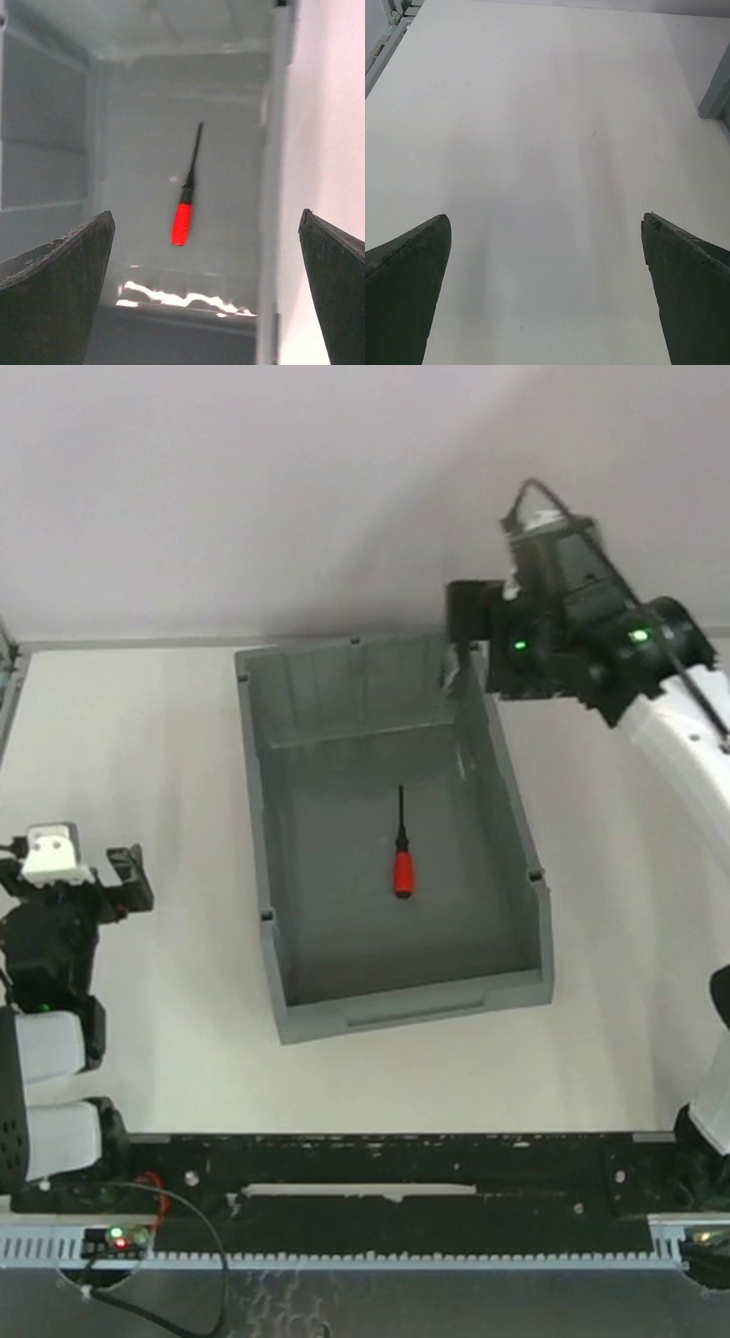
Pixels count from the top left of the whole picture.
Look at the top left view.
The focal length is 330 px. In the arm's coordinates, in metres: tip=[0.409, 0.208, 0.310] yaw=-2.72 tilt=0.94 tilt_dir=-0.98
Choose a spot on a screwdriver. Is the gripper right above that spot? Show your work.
Screwdriver: at (185, 197)
Spot straight below the gripper: (256, 201)
Gap right in the image ≈ -0.094 m
Gap up in the image ≈ 0.005 m
Image right, in the arm's axes = (cos(yaw), sin(yaw)) = (cos(-2.72), sin(-2.72)) = (-0.912, -0.409)
Image up, in the arm's axes = (-sin(yaw), cos(yaw)) = (0.409, -0.912)
Move = gap right * image right + gap up * image up = -0.094 * (-0.912, -0.409) + 0.005 * (0.409, -0.912) = (0.088, 0.034) m
Goal = tip + move = (0.409, 0.208) + (0.088, 0.034) = (0.497, 0.242) m
Length of the move = sqrt(0.088^2 + 0.034^2) = 0.094 m
Lined up (within 0.02 m)? 0.094 >= 0.02, so no
